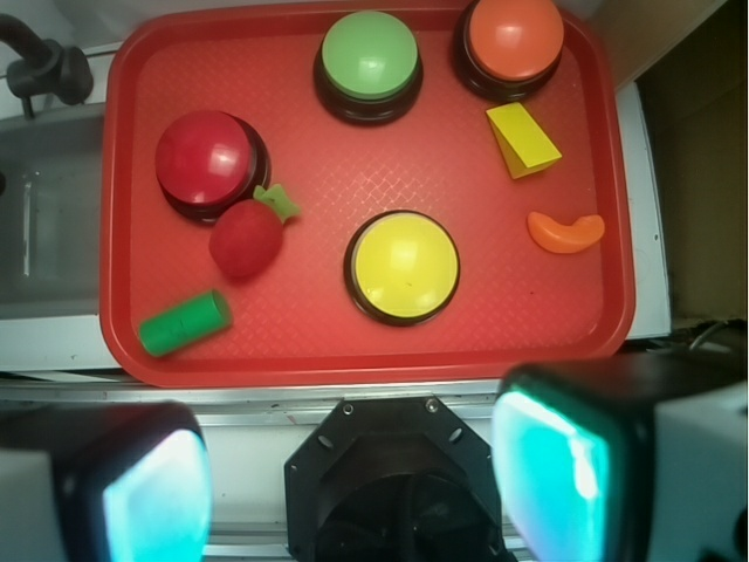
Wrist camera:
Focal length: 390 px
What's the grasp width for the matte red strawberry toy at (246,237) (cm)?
~4.5 centimeters

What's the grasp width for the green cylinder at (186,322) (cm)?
~2.8 centimeters

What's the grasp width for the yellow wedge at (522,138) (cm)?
~3.4 centimeters

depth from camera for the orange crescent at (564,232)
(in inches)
~11.2 inches

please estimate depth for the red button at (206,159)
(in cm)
~26.3 centimeters

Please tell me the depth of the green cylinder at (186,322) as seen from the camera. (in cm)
~26.3 centimeters

